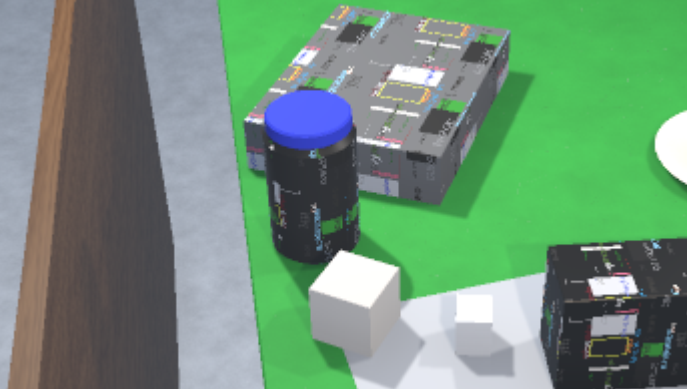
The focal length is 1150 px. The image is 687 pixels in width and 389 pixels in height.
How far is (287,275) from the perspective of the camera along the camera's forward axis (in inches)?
39.90

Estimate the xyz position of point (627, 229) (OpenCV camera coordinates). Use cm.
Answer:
(26.1, 3.2, 104.7)

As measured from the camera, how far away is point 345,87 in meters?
1.158

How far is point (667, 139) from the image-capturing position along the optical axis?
3.738ft

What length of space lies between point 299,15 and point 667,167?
515 millimetres

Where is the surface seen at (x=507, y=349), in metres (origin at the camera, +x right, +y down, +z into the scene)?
(0.134, 0.126, 0.928)

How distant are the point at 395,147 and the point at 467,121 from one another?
100 millimetres

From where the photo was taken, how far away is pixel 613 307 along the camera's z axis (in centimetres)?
83.4

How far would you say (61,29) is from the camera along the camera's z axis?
1.170 m

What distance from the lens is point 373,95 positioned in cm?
114.4

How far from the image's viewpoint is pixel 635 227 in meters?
1.049

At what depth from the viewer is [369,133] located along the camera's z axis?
1.089 meters
